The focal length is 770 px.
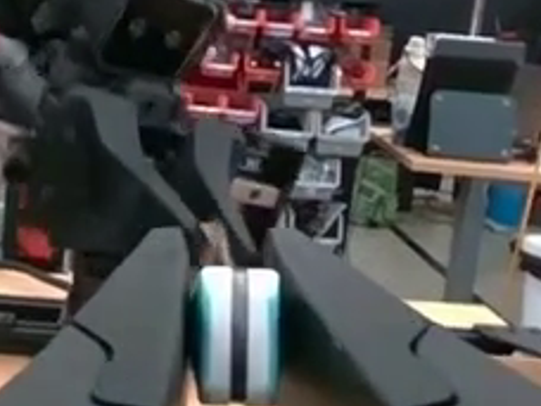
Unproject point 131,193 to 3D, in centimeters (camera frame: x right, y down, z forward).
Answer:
(-4.9, -0.3, 26.4)

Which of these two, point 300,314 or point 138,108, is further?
point 138,108

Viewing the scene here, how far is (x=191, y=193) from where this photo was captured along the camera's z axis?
11.21 inches

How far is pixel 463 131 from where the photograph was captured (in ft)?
7.345

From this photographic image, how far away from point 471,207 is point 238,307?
8.672 feet

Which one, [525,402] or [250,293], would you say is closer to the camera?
[525,402]

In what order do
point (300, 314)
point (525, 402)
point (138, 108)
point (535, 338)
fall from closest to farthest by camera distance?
point (525, 402)
point (300, 314)
point (138, 108)
point (535, 338)

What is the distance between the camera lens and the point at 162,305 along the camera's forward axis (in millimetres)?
80

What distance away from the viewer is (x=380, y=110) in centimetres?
251.7

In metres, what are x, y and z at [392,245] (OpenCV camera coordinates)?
(0.559, 0.193, 3.824)

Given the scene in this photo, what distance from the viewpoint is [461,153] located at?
7.390ft

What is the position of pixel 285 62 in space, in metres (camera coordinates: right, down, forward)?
(0.037, -0.396, 2.170)

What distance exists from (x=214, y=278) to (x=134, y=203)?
17.8cm

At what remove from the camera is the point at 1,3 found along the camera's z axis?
335 mm

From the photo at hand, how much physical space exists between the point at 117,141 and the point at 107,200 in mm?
22

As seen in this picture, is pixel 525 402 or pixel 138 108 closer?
pixel 525 402

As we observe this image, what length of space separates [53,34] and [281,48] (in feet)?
6.146

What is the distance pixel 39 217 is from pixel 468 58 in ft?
6.845

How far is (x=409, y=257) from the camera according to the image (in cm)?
369.5

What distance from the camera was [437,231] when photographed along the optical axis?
13.301 feet

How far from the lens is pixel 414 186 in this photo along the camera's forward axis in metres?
4.189

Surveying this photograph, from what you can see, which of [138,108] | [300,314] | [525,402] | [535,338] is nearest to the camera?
[525,402]

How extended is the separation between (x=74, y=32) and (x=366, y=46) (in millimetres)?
1989
